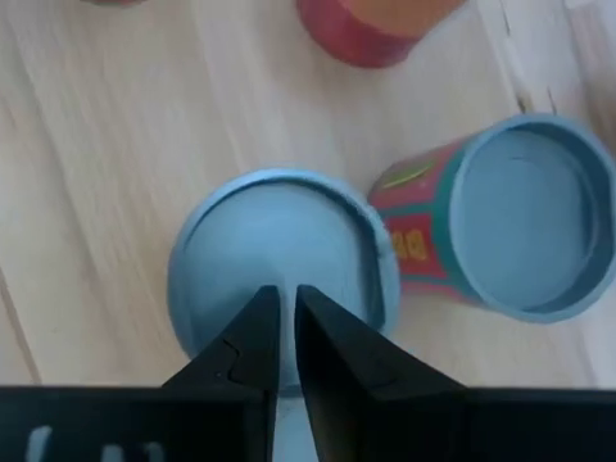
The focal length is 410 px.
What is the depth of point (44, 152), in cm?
19.6
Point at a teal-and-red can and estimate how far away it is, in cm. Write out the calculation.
Position in the image: (502, 207)
Edge pixels: (476, 135), (545, 320)
Size in pixels = √((545 - 476)² + (320 - 135)²) = 197 px
Physical size ≈ 6.3 cm
Distance = focal length · physical size / size in pixels = 410 · 6.3 / 197 = 13.1 cm
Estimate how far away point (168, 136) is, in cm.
18.9
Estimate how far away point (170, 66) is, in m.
0.190
